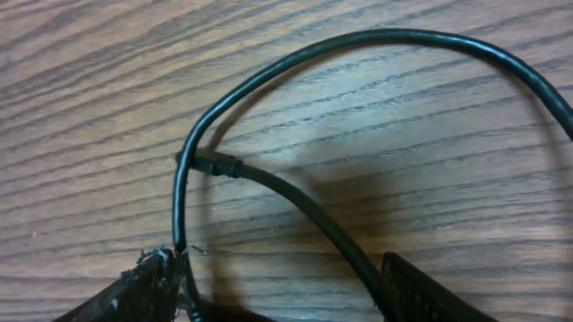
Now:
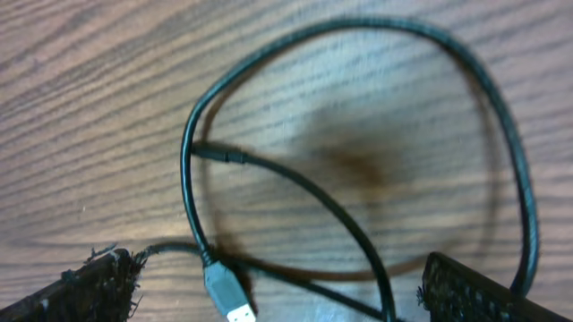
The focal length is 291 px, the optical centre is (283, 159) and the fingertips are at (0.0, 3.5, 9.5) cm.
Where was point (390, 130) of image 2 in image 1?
[408, 165]
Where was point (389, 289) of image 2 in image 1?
out of view
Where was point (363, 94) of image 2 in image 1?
[378, 122]
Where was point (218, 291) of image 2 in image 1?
out of view
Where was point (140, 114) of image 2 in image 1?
[117, 126]
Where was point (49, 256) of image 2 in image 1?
out of view
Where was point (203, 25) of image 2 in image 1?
[201, 34]
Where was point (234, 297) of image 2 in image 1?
out of view
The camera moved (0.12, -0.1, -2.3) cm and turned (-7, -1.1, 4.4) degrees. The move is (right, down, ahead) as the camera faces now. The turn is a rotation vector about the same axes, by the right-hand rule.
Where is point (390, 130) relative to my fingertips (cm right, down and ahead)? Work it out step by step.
Same point in image 1: (408, 165)
Lens distortion: small
With the camera's turn undone = (408, 165) rotated by (7, 1.1, -4.4) degrees = (414, 119)
Disparity in x = 414 − 390 = 24 px
Pixels from centre = 414 − 283 = 131 px
Depth = (focal length × move right − pixels from centre × move ahead) / disparity = (291 × 0.12 − 131 × (-2.3)) / 24 = (34.92 − (-301.3)) / 24 = 336.22 / 24 = 14.0 cm
Right of the camera = (x − centre x) × depth / focal length = (390 − 283) × 14.0 / 291 = 5.1 cm
Down from the camera = (y − centre y) × depth / focal length = (130 − 159) × 14.0 / 291 = -1.4 cm
From the fingertips = (right, down, depth) − fingertips = (5.1, -1.4, 14.0) − (0.0, 3.5, 9.5) = (5.1, -4.9, 4.5) cm
Between the fingers? no
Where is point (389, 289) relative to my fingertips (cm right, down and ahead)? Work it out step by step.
Same point in image 1: out of view, so can't triangulate
Estimated depth ≈ 13.7 cm
Right of the camera = (x − centre x) × depth / focal length = (389 − 283) × 13.7 / 291 = 5.0 cm
Down from the camera = (y − centre y) × depth / focal length = (289 − 159) × 13.7 / 291 = 6.1 cm
From the fingertips = (right, down, depth) − fingertips = (5.0, 6.1, 13.7) − (0.0, 3.5, 9.5) = (5.0, 2.6, 4.2) cm
Between the fingers? no
